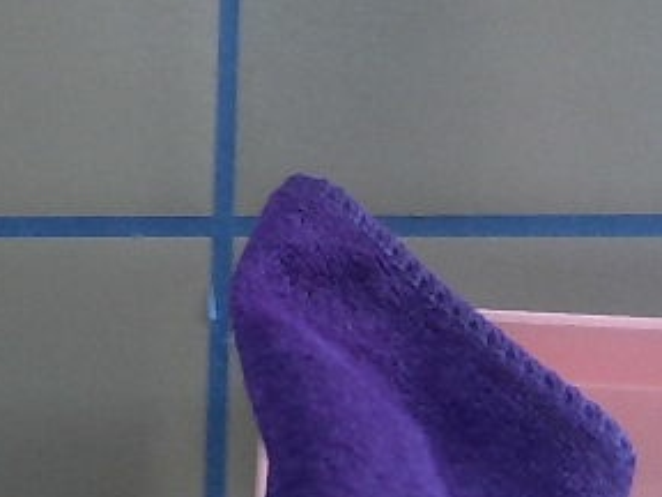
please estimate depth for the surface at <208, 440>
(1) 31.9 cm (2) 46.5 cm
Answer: 2
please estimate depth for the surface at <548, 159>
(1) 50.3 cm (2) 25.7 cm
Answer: 1
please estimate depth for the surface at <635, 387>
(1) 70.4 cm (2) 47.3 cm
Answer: 2
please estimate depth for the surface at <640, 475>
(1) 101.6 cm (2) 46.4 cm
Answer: 2
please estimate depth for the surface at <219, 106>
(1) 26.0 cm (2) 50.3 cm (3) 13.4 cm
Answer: 2
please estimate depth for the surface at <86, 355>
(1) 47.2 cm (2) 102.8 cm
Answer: 1
